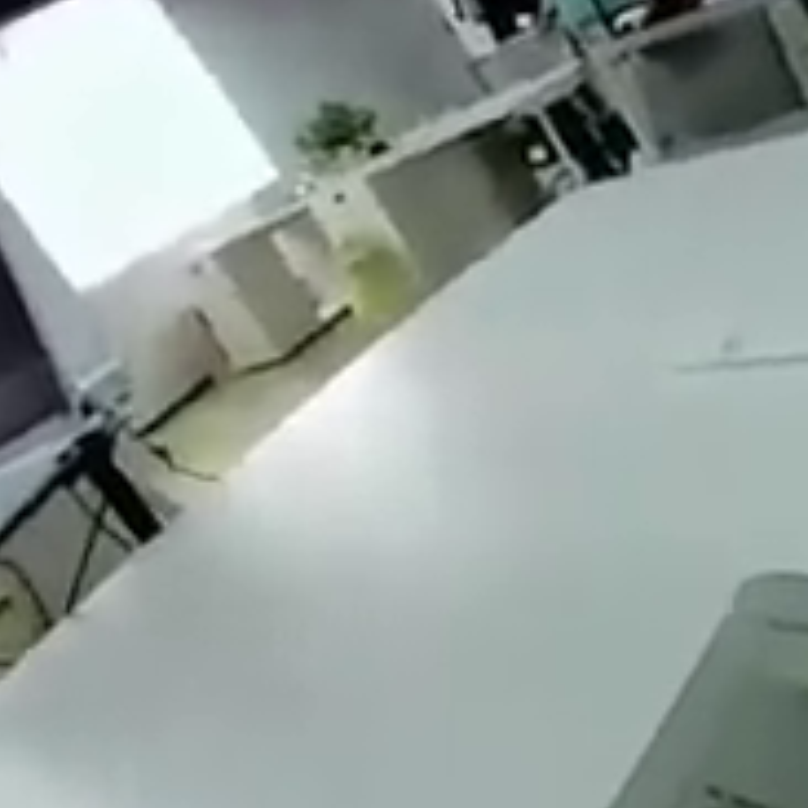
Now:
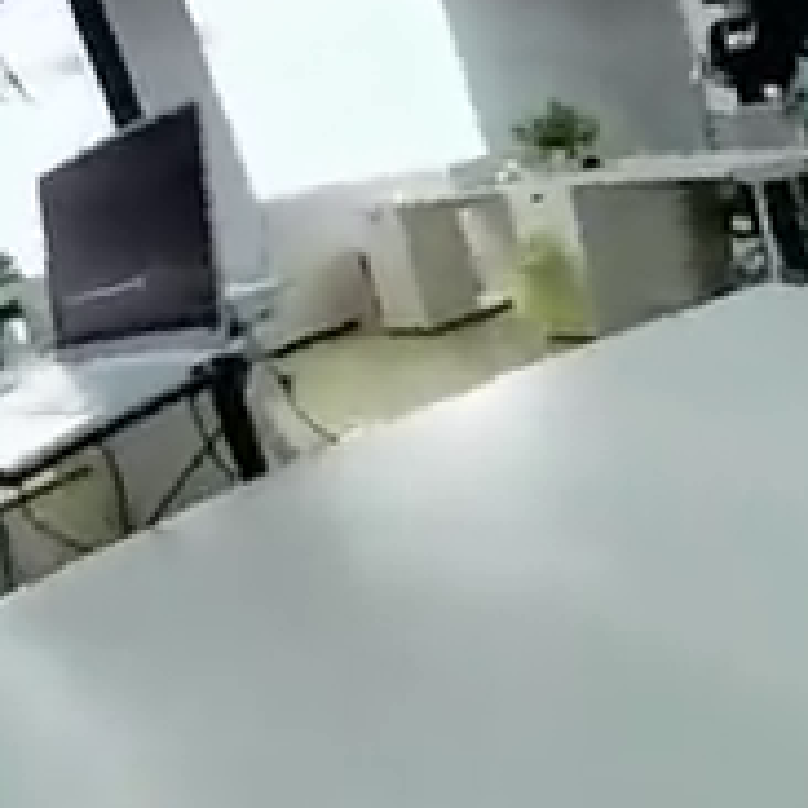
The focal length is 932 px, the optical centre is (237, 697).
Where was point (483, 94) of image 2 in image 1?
[257, 119]
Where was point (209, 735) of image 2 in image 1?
[175, 768]
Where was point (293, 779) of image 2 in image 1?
[261, 776]
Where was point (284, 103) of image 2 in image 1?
[76, 189]
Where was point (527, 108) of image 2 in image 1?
[302, 117]
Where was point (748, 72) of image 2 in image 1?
[496, 9]
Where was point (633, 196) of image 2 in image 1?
[427, 164]
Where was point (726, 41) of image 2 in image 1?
out of view
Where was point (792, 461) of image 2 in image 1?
[630, 337]
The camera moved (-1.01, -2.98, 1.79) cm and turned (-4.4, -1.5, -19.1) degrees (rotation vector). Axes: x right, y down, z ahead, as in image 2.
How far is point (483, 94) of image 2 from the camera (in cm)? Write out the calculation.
Same point in image 1: (257, 119)
Lens distortion: too large to triangulate
Depth by eye ≈ 447.4 cm
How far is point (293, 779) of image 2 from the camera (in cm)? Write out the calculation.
Same point in image 1: (261, 776)
Lens distortion: small
Without the rotation = (261, 776) rotated by (4.4, 1.5, 19.1) degrees = (270, 713)
Shift in y = 713 − 779 = -66 px
Pixels from centre = 713 − 697 = 16 px
Depth = (focal length × move down − pixels from centre × move ahead) / shift = (932 × (-2.98) − 16 × 1.79) / (-66) = (-2777.36 − 28.64) / (-66) = -2806 / (-66) = 42.5 cm
